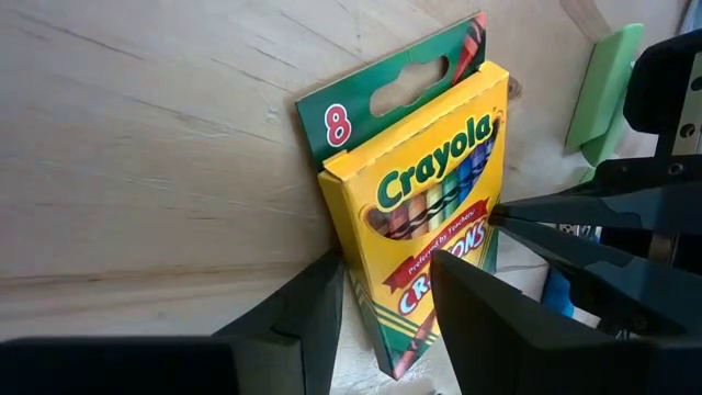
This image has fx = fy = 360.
the yellow-and-green Crayola box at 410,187 offset from fingertips - Right: 0.6 centimetres, up: 2.5 centimetres, back: 0.1 centimetres
fingertip approach distance the green eraser block at 608,72 - 7.6 centimetres
the green eraser block at 608,72 vert. offset from the gripper's centerline, wrist cam - Up: 5.6 centimetres
